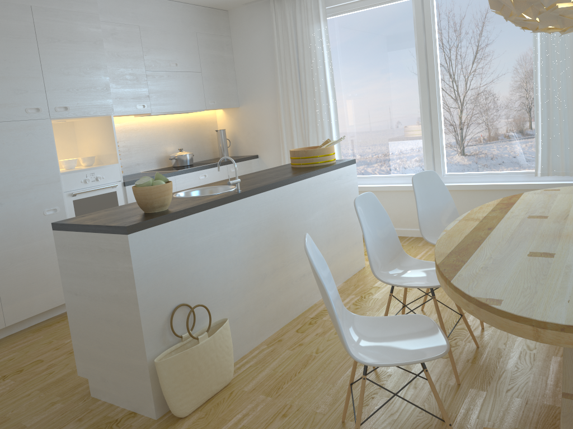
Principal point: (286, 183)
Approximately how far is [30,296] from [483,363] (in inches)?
123

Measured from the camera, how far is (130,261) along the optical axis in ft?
7.43

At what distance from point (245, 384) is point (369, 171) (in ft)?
10.6

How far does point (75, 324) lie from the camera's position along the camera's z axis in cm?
261

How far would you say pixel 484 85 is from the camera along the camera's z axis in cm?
460

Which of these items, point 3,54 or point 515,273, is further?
point 3,54

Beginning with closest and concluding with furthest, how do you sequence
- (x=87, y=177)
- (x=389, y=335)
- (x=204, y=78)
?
(x=389, y=335), (x=87, y=177), (x=204, y=78)

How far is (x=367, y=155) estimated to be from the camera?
5362 millimetres

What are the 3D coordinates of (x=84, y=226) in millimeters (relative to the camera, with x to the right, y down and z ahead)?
(-983, 211, 2414)

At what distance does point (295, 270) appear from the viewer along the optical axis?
3.40 m

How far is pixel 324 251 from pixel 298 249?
0.36 meters

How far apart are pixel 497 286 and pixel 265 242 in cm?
169

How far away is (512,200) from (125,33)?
3.69 metres

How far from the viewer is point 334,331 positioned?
3.11 m

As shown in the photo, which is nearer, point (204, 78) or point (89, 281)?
point (89, 281)

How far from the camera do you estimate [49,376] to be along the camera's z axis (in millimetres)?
2921

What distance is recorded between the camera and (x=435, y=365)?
2.58 m

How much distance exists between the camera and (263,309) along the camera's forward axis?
3082mm

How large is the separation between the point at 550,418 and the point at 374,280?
1939 millimetres

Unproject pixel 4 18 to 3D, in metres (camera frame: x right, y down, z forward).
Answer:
(-2.03, -1.19, 3.57)

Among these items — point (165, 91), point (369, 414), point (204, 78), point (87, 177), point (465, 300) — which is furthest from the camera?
point (204, 78)

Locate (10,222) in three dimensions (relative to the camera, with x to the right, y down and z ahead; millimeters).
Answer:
(-1991, 280, 3579)

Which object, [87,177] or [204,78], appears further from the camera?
[204,78]
